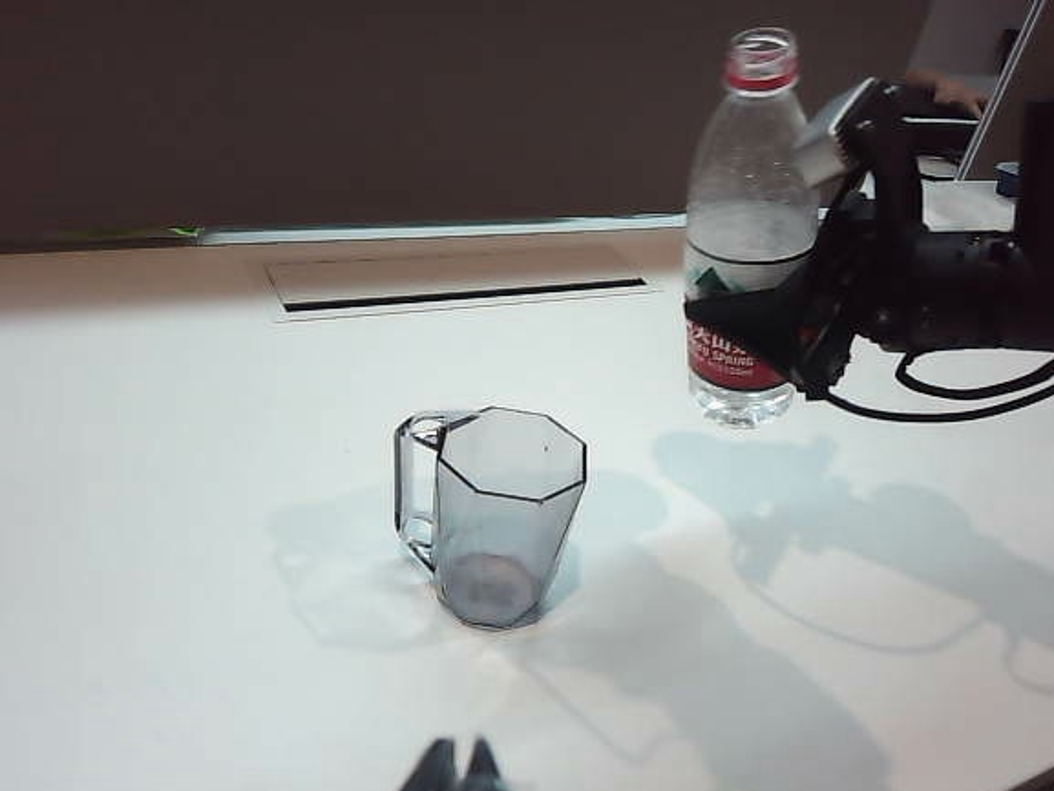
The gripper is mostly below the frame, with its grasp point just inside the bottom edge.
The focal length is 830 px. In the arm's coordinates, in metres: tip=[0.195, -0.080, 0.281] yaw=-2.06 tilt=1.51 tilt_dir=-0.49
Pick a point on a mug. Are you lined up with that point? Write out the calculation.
Mug: pixel (492, 528)
Where the gripper would land if it went straight down: below the picture
Error right in the picture ≈ 0.003 m
Error up in the picture ≈ 0.273 m
Picture right, in the arm's axes = (cos(yaw), sin(yaw)) = (cos(-2.06), sin(-2.06)) = (-0.470, -0.883)
Picture up, in the arm's axes = (-sin(yaw), cos(yaw)) = (0.883, -0.470)
Move = error right × picture right + error up × picture up = 0.003 × (-0.470, -0.883) + 0.273 × (0.883, -0.470) = (0.240, -0.131) m
Target = tip + move = (0.195, -0.080) + (0.240, -0.131) = (0.435, -0.211) m
Length of the move = √(0.240² + (-0.131)²) = 0.273 m
Lined up (within 0.02 m)? 0.273 ≥ 0.02, so no
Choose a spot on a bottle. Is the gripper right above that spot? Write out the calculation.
Bottle: pixel (751, 205)
Where the gripper would land if it went straight down: below the picture
Error right in the picture ≈ 0.112 m
Error up in the picture ≈ 0.349 m
Picture right, in the arm's axes = (cos(yaw), sin(yaw)) = (cos(-2.06), sin(-2.06)) = (-0.470, -0.883)
Picture up, in the arm's axes = (-sin(yaw), cos(yaw)) = (0.883, -0.470)
Move = error right × picture right + error up × picture up = 0.112 × (-0.470, -0.883) + 0.349 × (0.883, -0.470) = (0.256, -0.263) m
Target = tip + move = (0.195, -0.080) + (0.256, -0.263) = (0.451, -0.343) m
Length of the move = √(0.256² + (-0.263)²) = 0.367 m
Lined up (within 0.02 m)? 0.367 ≥ 0.02, so no
